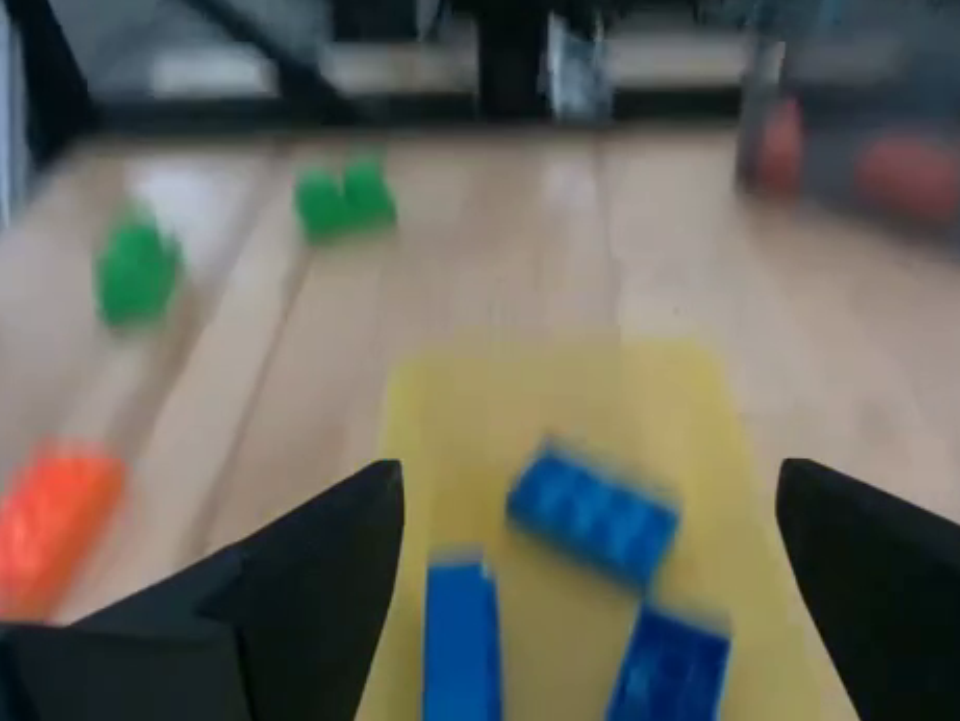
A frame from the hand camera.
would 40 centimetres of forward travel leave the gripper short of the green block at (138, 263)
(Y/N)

N

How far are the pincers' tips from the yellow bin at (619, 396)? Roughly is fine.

21 centimetres

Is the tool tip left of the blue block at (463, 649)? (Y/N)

N

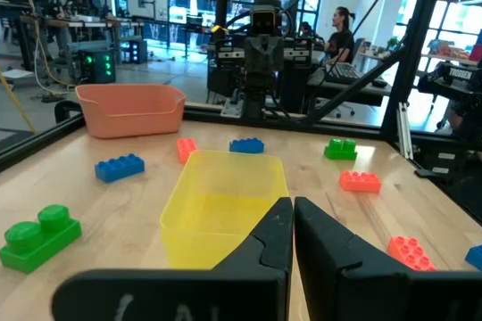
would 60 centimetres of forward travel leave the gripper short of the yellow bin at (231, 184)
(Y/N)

N

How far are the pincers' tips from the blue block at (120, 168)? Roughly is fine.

40 centimetres

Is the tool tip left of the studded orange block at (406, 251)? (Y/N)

Y

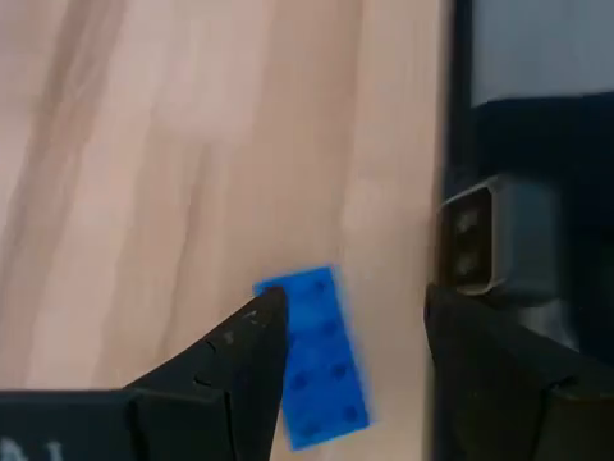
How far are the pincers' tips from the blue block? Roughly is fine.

6 centimetres

